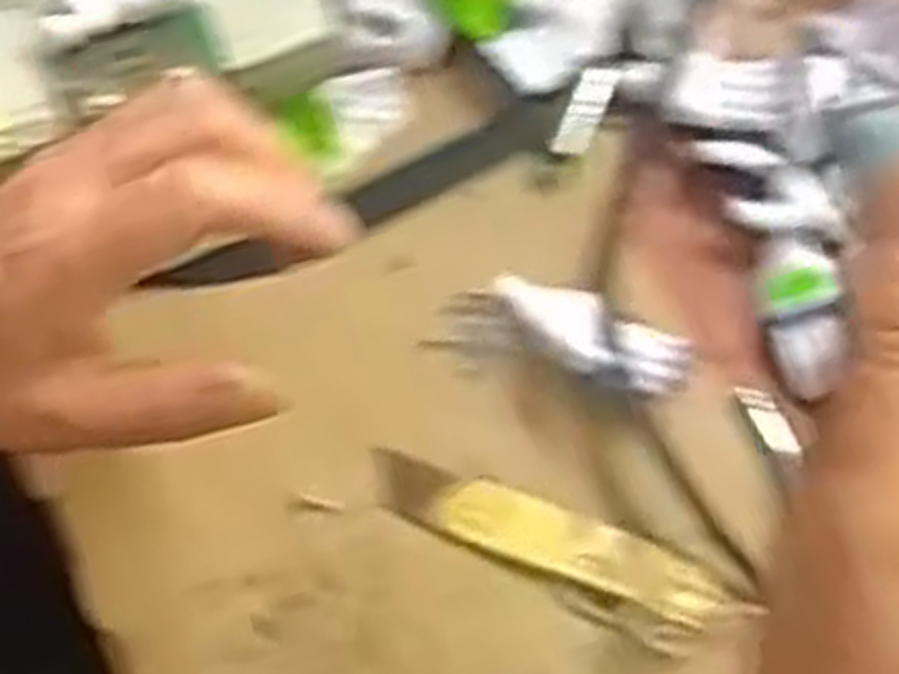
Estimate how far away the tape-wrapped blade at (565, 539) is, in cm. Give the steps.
Endpoints: (374, 455), (718, 627)
Actual size ≈ 11.2 cm
Size in the image = √((718 - 374)² + (627 - 455)²) = 385 px
Focal length ≈ 1520 px
Distance from the camera = focal length · actual size / size in the image = 1520 · 11.2 / 385 = 44.2 cm
